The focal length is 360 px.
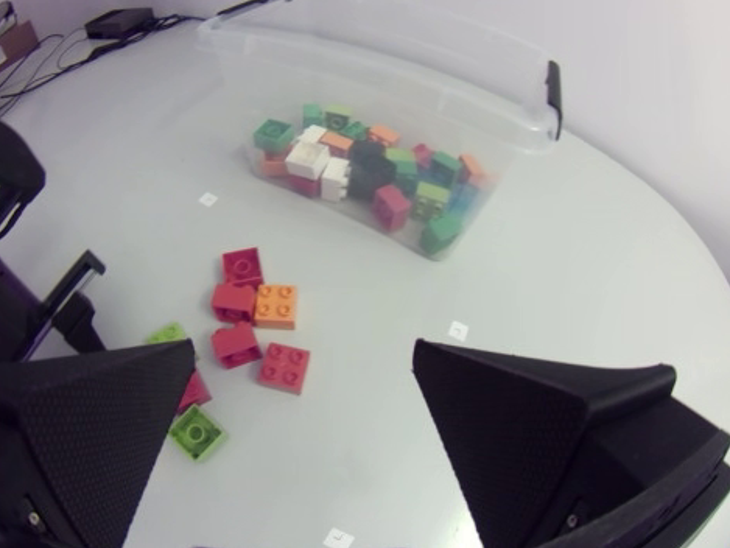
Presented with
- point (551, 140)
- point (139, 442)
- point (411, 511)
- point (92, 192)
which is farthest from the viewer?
point (92, 192)

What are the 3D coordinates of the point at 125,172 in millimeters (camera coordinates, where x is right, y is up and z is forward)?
(-295, 127, 355)

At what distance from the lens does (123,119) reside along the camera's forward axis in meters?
0.414

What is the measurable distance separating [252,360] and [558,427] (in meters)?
0.248

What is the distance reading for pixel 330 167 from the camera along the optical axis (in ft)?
0.975

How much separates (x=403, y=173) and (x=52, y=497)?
10.58 inches

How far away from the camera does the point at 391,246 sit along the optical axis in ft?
1.111

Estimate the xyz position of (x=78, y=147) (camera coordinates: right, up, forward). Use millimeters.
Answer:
(-421, 190, 376)

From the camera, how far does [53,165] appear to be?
0.352 meters

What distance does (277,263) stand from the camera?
0.313 meters

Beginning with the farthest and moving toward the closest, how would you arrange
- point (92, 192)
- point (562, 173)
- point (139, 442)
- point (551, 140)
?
point (562, 173) > point (92, 192) > point (551, 140) > point (139, 442)

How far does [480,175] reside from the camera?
0.225m

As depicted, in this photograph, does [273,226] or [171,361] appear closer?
[171,361]

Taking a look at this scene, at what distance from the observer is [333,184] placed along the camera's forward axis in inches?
12.41

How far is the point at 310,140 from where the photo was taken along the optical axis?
0.280 metres

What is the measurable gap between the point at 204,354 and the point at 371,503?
17.6cm

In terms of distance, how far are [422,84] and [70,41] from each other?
1259mm

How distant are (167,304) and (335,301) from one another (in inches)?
5.90

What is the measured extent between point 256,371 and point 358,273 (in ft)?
0.408

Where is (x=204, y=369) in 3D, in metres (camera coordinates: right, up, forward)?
(-0.125, -0.078, 0.254)

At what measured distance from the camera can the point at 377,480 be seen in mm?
229

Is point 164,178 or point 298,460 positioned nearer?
point 298,460

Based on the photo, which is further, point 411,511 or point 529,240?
point 529,240
